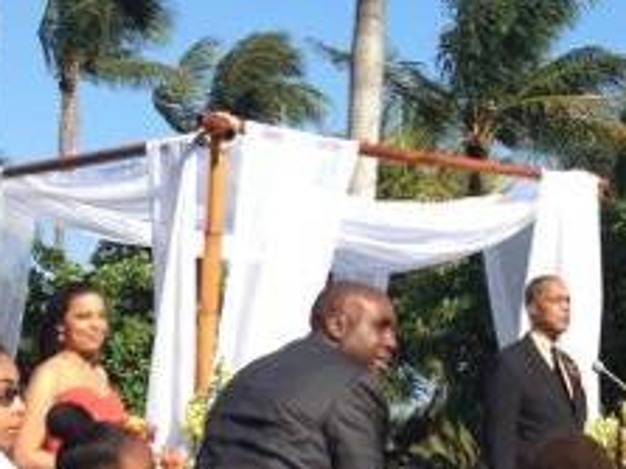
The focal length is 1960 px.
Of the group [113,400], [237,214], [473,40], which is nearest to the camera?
[113,400]

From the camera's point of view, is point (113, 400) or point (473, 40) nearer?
point (113, 400)

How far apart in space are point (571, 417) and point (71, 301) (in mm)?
2282

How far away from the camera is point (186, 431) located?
32.3 feet

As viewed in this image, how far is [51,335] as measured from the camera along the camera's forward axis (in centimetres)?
751

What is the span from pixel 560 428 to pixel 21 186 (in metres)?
5.25

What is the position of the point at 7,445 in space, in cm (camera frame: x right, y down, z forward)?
(-81, 56, 528)

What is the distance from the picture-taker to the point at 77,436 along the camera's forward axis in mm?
6298

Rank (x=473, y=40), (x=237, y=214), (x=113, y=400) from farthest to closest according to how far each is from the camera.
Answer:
(x=473, y=40) → (x=237, y=214) → (x=113, y=400)

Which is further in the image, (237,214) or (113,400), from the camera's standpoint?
(237,214)

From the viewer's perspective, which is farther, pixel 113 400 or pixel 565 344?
pixel 565 344

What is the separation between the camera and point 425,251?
11.9m

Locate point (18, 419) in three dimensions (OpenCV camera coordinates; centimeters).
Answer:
(-77, 49, 522)

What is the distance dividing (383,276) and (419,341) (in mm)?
17556

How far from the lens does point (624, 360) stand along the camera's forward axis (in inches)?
1095

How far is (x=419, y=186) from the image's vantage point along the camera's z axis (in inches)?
1273

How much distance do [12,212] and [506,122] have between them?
25.2 m

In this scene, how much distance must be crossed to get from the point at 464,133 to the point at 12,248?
25.2m

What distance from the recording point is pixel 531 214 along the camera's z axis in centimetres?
1180

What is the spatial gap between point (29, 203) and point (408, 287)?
61.9 feet

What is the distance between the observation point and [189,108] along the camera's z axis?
48.6 meters

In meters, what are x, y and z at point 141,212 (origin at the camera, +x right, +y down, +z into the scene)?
(-1.02, -0.13, 11.76)

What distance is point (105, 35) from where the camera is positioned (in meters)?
43.7
